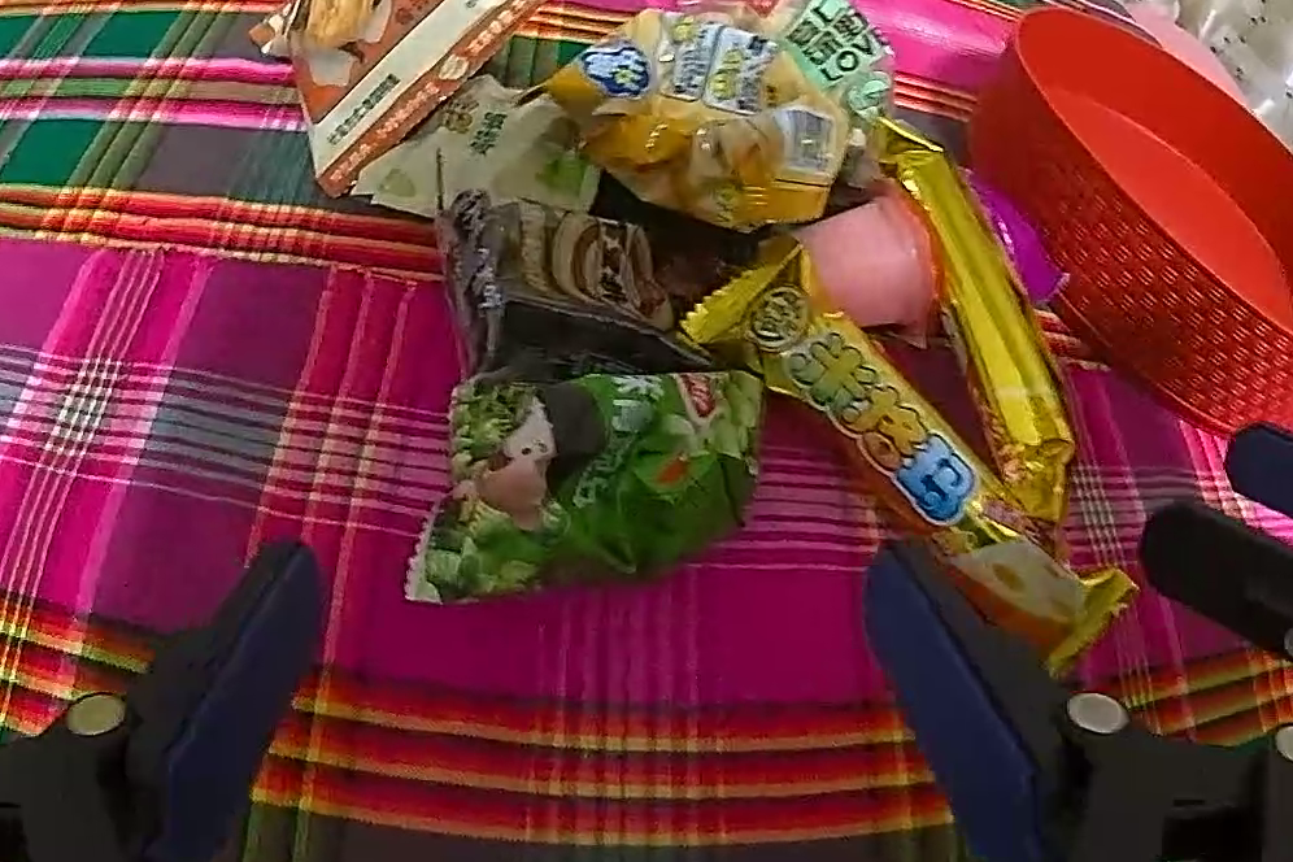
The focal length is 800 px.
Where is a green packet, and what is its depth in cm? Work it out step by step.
Pixel: (593, 486)
Opposite edges: (586, 373), (586, 583)
Span in pixels = 583 − 373 = 210 px
Real span ≈ 4.2 cm
Depth = focal length × real span ÷ span in pixels = 800 × 4.2 ÷ 210 = 16.0 cm
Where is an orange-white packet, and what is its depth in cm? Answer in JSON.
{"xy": [412, 51], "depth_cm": 22.1}
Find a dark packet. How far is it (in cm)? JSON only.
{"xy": [567, 284], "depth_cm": 19.0}
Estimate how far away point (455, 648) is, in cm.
15.4
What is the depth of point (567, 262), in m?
0.192
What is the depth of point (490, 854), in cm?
12.8
